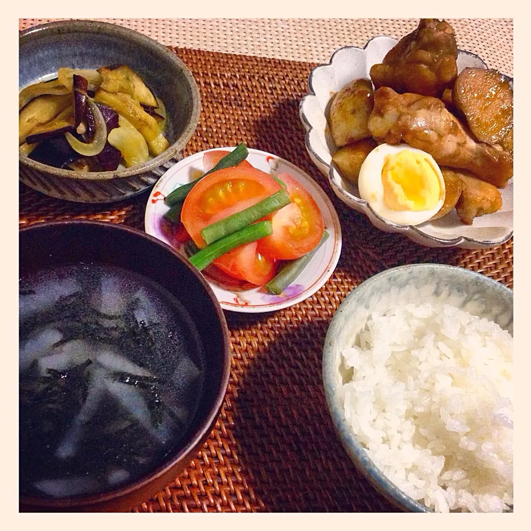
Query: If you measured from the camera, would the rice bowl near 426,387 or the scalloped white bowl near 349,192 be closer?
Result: rice bowl
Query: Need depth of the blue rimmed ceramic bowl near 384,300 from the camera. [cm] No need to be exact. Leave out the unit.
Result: 36
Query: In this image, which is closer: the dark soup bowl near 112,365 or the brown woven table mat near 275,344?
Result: dark soup bowl
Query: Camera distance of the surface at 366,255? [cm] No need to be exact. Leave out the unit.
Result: 42
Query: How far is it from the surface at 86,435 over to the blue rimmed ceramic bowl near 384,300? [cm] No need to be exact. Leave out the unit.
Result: 15
